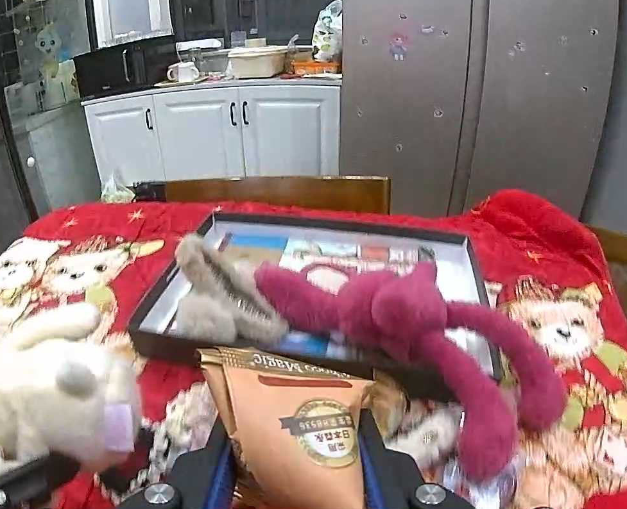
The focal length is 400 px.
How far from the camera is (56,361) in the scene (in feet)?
0.421

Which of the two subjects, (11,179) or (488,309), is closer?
(488,309)

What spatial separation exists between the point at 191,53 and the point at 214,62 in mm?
128

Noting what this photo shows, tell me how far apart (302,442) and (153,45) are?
2027 mm

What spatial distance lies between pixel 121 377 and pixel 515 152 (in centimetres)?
130.1

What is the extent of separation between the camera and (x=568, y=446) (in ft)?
0.788

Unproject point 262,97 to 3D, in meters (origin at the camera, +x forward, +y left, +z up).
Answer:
(1.609, 0.209, 0.690)

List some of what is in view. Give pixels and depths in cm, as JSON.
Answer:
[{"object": "tan snack pouch", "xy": [301, 423], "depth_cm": 9.5}, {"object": "magenta plush", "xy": [403, 327], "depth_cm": 24.5}, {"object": "black tray", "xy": [474, 269], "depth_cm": 38.9}]

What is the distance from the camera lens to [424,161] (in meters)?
1.237

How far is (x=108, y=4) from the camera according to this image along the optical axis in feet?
5.560

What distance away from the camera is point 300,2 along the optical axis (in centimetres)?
175.1

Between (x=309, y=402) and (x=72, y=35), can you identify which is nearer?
(x=309, y=402)

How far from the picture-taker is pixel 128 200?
1.827 meters

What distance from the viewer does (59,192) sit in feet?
6.096

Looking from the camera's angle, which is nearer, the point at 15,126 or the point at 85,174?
the point at 15,126

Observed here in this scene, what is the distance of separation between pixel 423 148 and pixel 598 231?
71.6cm

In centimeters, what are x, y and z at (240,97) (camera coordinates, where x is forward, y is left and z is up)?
(162.2, 30.6, 70.2)

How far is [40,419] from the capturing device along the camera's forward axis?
119 millimetres
